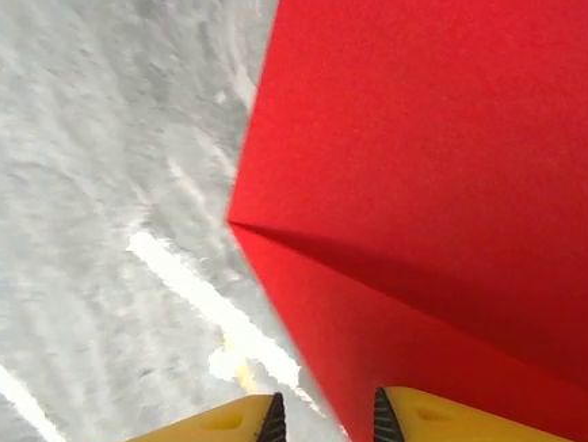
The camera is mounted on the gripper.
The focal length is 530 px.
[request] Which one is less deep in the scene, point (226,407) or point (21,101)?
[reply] point (226,407)
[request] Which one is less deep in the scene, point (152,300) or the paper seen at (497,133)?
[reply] the paper seen at (497,133)
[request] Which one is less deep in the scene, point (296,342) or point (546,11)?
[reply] point (546,11)
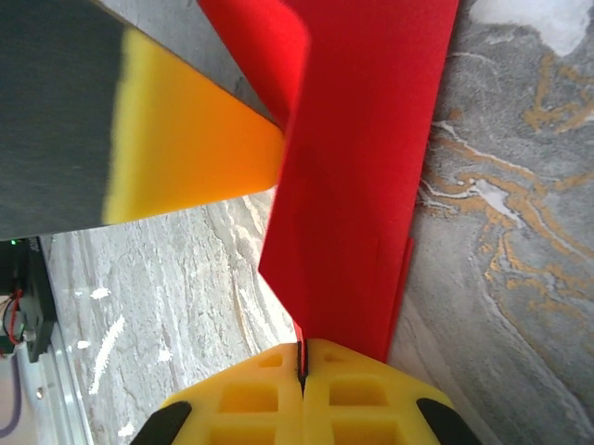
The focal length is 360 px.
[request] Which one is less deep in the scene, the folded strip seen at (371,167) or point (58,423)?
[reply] the folded strip seen at (371,167)
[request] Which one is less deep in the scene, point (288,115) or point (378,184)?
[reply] point (378,184)
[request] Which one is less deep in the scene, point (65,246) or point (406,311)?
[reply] point (406,311)
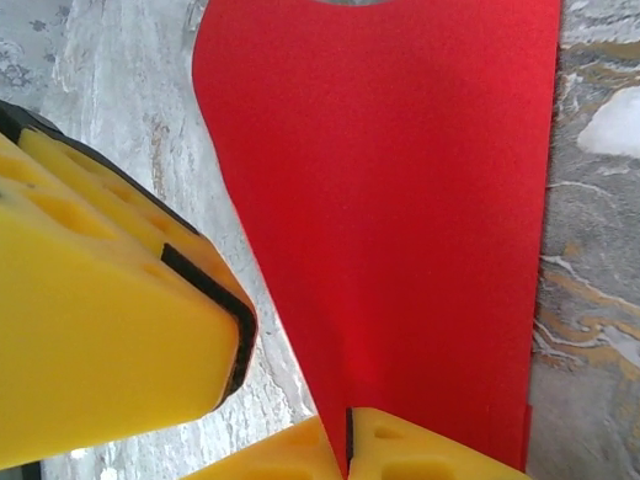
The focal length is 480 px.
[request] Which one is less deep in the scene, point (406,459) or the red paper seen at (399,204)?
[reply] point (406,459)
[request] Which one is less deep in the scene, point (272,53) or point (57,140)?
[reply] point (57,140)
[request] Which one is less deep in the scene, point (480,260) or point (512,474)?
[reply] point (512,474)
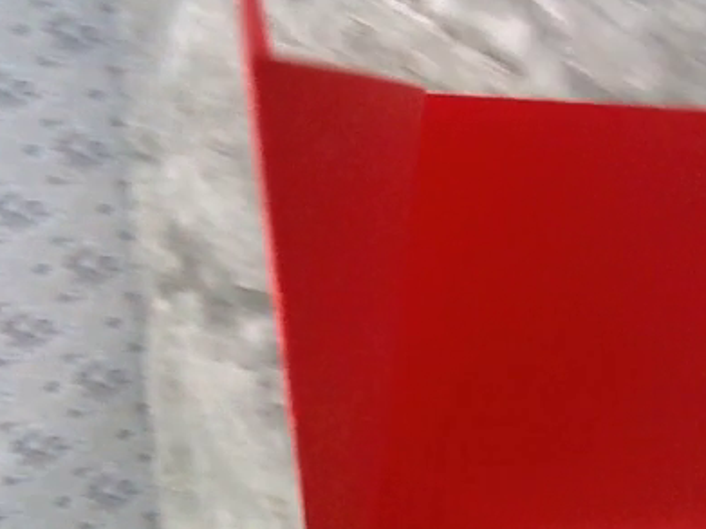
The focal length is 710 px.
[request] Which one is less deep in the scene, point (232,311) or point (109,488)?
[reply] point (232,311)
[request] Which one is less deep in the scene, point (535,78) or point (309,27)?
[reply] point (535,78)
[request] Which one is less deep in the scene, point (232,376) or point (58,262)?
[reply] point (232,376)
